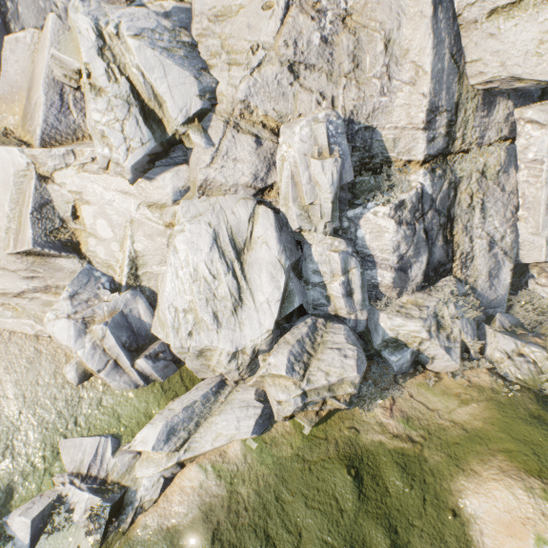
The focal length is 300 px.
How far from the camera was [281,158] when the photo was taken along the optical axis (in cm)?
1113

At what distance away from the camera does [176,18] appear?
39.7ft

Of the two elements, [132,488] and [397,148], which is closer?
[132,488]

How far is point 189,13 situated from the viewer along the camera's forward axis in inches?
479

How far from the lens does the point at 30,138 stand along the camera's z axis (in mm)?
12076

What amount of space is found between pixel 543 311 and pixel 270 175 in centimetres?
1338

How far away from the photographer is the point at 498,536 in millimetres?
7793

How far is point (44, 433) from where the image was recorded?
10.9m

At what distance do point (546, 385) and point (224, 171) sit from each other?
1371cm

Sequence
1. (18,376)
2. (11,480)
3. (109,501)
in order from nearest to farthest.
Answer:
(109,501) < (11,480) < (18,376)

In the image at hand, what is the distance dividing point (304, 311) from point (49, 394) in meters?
10.3

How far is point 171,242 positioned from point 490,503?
43.6 feet

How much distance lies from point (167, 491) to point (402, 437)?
313 inches

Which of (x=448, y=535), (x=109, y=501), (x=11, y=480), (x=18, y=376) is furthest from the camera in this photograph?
(x=18, y=376)

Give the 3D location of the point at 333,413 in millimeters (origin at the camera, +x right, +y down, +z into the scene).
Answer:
(2135, 5031, 10794)

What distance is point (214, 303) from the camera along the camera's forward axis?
425 inches

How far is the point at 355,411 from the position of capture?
10.8m

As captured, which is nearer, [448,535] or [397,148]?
[448,535]

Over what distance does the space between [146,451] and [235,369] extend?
396 centimetres

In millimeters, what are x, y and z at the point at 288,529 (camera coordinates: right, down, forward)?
(410, 7274, 8420)

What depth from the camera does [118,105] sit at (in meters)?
11.0

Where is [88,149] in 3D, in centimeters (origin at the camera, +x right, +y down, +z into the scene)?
(-710, -475, 1195)
